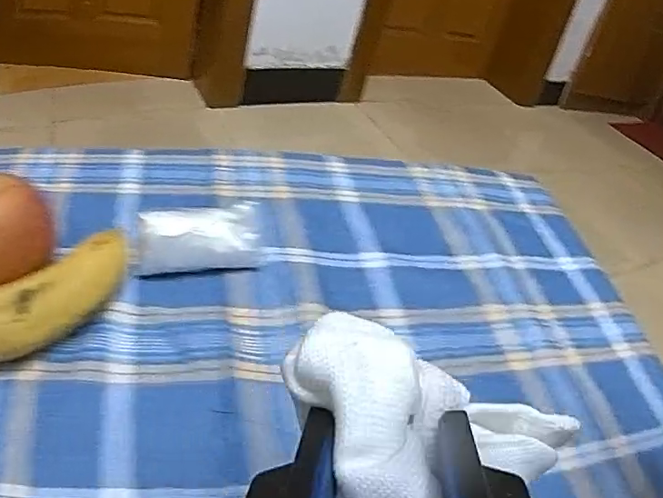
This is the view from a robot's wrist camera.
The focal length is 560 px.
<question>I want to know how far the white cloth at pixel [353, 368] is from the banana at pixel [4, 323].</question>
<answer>19.1 cm</answer>
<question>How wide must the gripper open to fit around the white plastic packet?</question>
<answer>3.4 cm</answer>
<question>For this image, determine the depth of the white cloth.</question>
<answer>11.0 cm</answer>
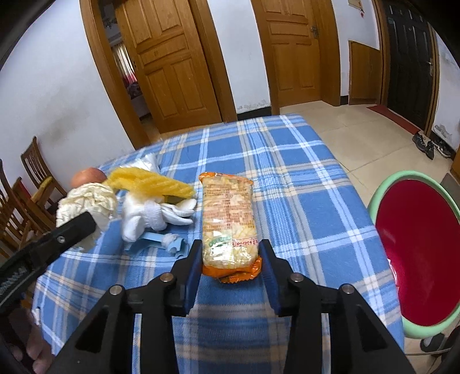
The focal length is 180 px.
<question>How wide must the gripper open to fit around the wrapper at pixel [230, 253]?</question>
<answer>3.7 cm</answer>
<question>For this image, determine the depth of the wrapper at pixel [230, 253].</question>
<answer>10.7 cm</answer>
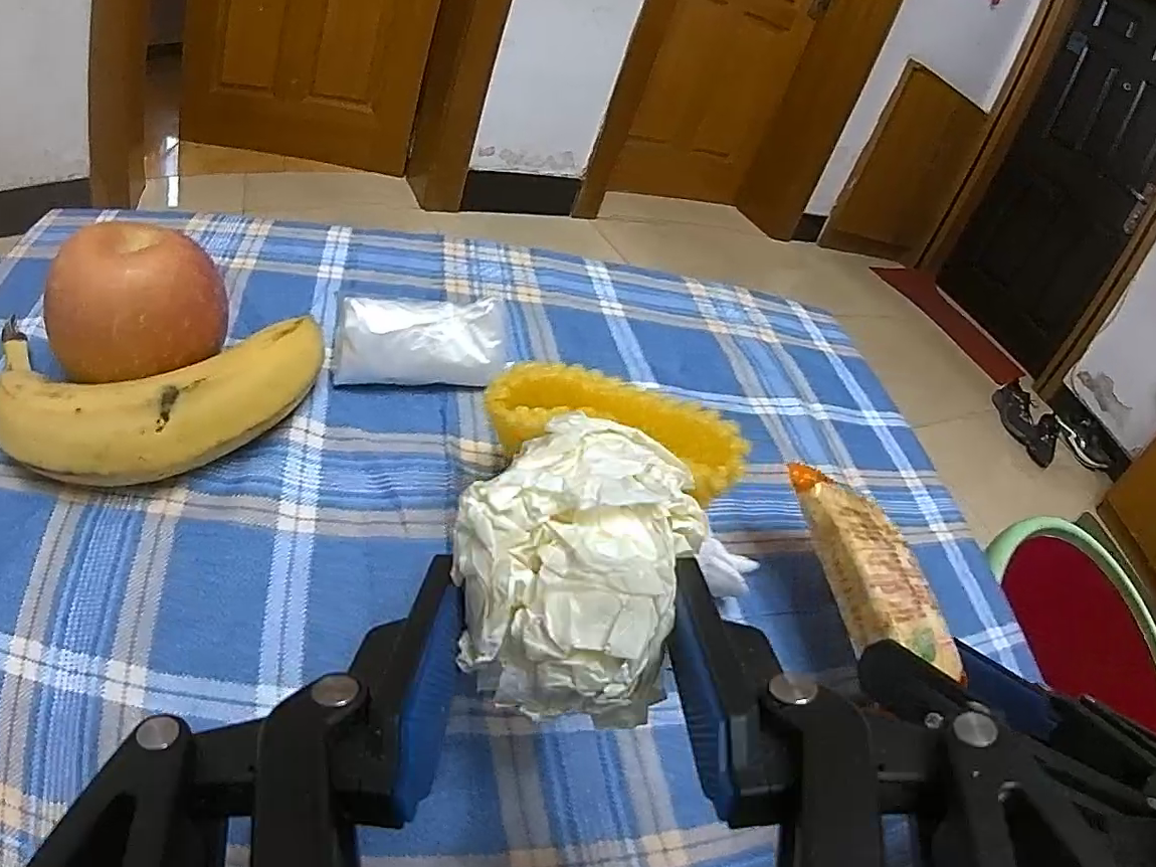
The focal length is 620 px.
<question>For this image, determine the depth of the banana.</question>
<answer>15.6 cm</answer>
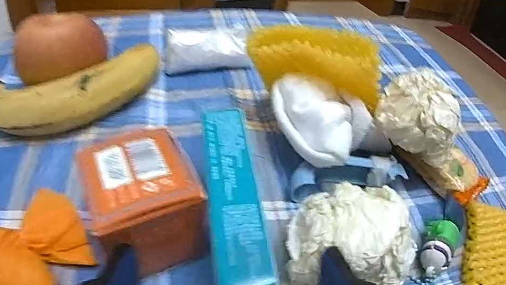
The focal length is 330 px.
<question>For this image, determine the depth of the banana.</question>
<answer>18.6 cm</answer>
